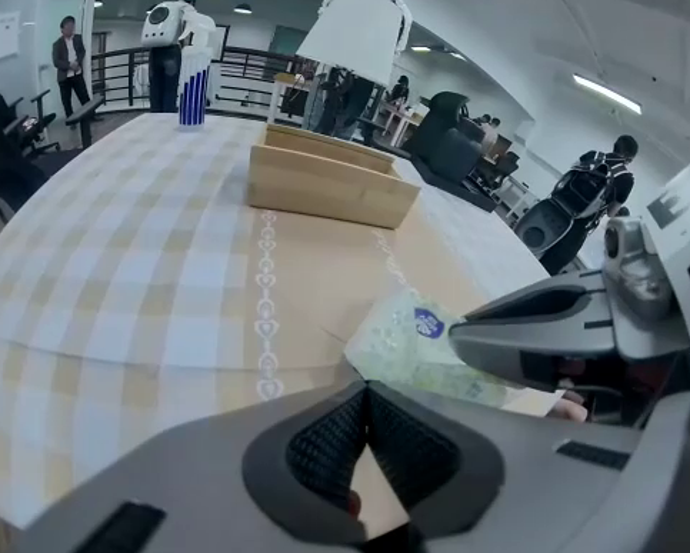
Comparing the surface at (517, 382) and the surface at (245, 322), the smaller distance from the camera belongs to the surface at (517, 382).
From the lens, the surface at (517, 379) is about 8.6 cm away.
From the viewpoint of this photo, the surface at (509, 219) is 347.2 cm away.
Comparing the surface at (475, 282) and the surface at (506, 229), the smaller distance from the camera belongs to the surface at (475, 282).
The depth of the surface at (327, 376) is 16.3 cm.
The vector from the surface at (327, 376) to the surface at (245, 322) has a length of 8.1 cm.
